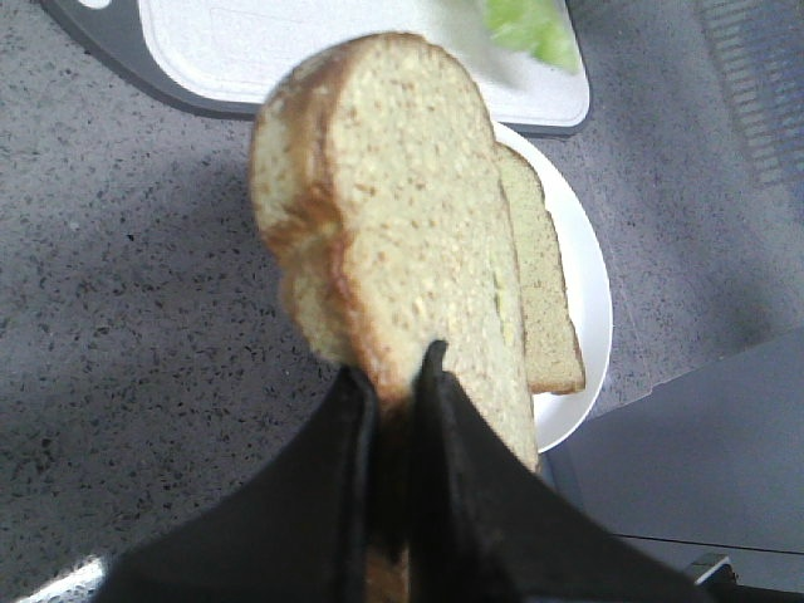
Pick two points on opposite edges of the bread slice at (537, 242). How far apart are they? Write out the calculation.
True span ≈ 13.0 cm
Endpoints: (526, 161), (558, 393)
Span in pixels = sqrt((558 - 526)^2 + (393 - 161)^2) = 234 px
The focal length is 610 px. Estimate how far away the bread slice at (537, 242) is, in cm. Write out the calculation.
Distance from the camera = focal length * true span / span in pixels = 610 * 13.0 / 234 = 33.9 cm
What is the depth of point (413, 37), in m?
0.133
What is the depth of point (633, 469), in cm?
119.9
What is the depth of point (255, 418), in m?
0.251
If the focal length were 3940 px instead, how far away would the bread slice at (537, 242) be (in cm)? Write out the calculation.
Distance from the camera = focal length * true span / span in pixels = 3940 * 13.0 / 234 = 218.9 cm
